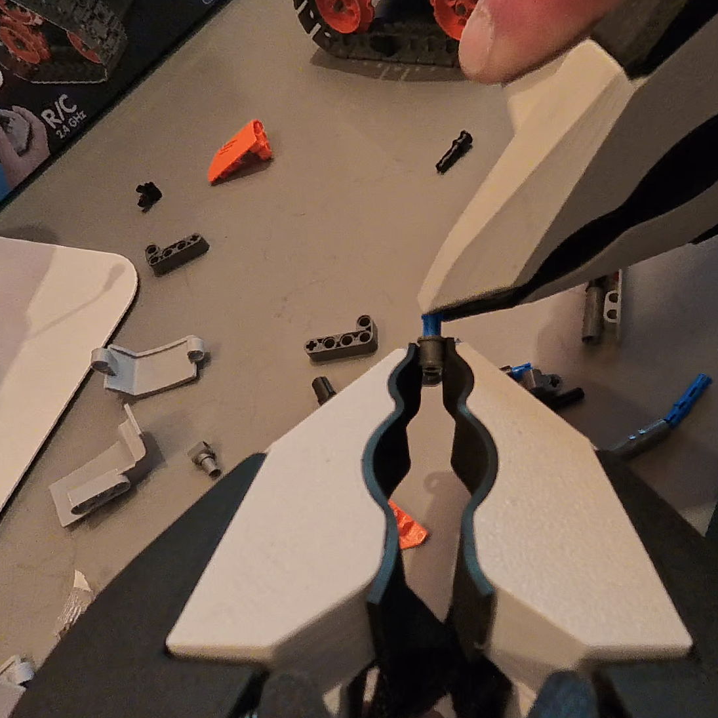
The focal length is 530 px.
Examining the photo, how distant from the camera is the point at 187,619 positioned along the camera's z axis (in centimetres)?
6.8

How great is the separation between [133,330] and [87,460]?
69mm

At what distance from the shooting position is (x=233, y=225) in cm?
30.7

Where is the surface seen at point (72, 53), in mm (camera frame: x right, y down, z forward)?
(-173, -185, 379)

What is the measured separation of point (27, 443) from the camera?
26.7 cm

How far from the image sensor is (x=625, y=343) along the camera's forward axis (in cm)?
19.7

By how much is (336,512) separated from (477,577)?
24 mm

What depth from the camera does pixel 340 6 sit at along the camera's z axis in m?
0.342

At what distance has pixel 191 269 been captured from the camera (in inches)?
11.80

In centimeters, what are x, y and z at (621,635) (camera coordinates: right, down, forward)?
(3.2, 3.4, 5.8)

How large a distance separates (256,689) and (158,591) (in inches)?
0.80

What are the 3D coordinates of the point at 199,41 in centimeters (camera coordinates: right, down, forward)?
(-10.8, -22.1, 42.0)

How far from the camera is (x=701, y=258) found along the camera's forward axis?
0.205 m

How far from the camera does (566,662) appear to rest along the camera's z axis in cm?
5.7

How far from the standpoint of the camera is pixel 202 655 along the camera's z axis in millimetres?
63
